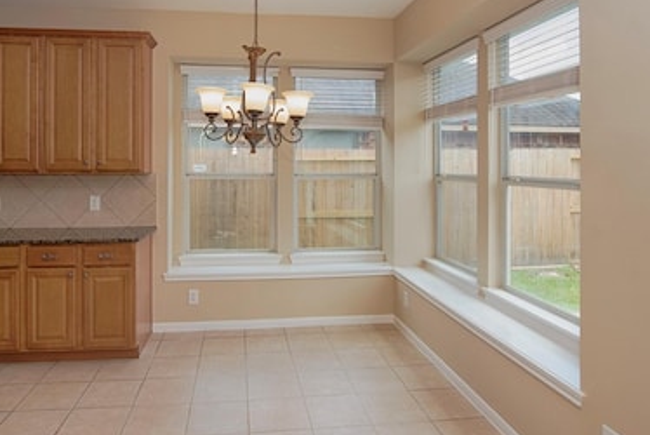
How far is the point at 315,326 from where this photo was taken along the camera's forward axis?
14.1 feet

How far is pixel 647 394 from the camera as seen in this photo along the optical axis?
1.82m

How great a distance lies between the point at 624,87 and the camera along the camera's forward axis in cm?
180

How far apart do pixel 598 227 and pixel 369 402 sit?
1.72 metres

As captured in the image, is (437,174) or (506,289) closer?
(506,289)

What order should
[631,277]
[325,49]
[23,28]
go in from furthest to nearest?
[325,49], [23,28], [631,277]

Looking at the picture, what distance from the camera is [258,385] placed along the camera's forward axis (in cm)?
316

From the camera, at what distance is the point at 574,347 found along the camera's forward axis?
2.57 m

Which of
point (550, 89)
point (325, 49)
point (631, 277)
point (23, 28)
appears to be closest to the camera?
point (631, 277)

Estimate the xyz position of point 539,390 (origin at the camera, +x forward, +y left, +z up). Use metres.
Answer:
(2.43, -1.01, -0.81)

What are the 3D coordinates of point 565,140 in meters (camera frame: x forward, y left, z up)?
(2.69, -1.33, 0.45)

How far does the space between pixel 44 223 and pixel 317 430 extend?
279cm

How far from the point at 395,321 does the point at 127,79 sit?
3139mm

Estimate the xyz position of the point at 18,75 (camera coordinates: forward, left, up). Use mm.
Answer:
(3215, 2372, 1094)

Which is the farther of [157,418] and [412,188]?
[412,188]

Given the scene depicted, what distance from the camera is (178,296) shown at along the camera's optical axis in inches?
159

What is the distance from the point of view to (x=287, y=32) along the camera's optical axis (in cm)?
392

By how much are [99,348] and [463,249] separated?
2.95 meters

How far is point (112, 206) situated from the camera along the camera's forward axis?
3.82m

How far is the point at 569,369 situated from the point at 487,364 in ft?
1.82

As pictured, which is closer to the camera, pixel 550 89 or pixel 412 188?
pixel 550 89

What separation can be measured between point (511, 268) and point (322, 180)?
1.86 m

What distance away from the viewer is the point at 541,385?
2.42m
